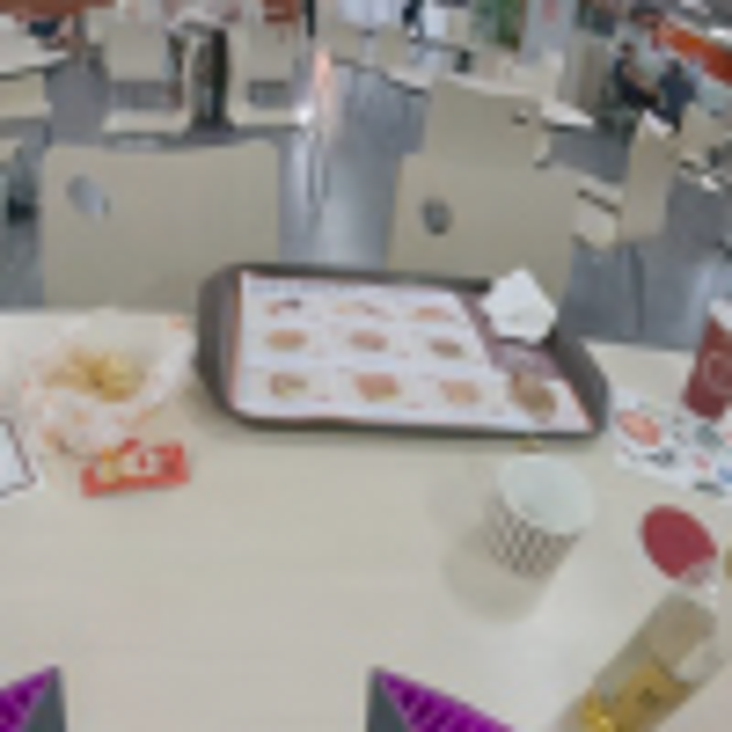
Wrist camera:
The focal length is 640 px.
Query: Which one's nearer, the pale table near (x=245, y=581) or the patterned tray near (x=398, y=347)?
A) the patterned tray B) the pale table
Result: B)
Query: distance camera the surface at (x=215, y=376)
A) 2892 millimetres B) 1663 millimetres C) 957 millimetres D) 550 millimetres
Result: D)
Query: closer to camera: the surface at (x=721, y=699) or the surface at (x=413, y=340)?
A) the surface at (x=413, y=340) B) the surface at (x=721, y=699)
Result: B)
